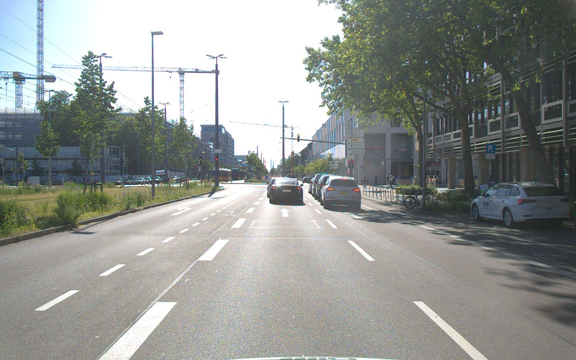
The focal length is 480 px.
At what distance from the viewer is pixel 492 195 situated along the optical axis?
1757 cm

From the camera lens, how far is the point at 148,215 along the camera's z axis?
60.5 ft

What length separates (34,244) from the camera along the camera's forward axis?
1062 centimetres

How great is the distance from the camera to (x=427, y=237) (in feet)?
42.8

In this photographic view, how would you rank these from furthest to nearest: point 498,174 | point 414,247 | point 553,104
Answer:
point 498,174 > point 553,104 > point 414,247

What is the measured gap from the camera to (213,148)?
5526 cm

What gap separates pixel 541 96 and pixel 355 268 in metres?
26.4

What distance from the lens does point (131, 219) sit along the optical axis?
55.3ft

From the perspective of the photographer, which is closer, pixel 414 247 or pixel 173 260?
pixel 173 260

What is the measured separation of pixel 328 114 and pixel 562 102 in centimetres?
1386

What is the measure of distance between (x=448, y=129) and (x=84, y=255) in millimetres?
45286

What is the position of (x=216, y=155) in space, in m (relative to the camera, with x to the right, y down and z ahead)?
(-8.68, -2.38, 55.33)

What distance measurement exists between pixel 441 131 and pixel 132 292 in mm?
48331

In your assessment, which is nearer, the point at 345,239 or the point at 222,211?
the point at 345,239

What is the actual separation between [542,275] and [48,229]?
440 inches

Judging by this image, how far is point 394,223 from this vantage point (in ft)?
56.8

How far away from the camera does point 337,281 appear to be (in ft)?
22.9

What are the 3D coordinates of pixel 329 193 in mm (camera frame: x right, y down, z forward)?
(1849, 759, 24370)

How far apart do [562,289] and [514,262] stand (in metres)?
2.24

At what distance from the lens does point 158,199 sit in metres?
25.2

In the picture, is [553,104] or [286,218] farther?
[553,104]

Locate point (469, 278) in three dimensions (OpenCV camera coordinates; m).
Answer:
(2.74, 1.50, 7.52)

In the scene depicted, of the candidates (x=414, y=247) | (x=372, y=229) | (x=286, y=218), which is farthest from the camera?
(x=286, y=218)
